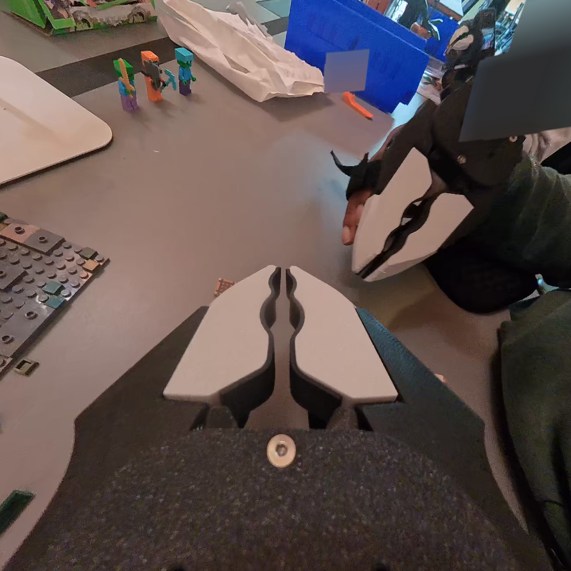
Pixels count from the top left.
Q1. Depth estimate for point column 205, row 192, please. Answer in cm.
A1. 24.8cm

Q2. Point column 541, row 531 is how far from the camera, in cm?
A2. 17.9cm

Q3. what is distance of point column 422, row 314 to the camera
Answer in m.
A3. 0.257m

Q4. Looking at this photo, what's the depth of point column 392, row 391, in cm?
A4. 6.5cm

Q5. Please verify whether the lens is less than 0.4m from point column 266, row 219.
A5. yes

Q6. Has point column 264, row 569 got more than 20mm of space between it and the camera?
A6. yes

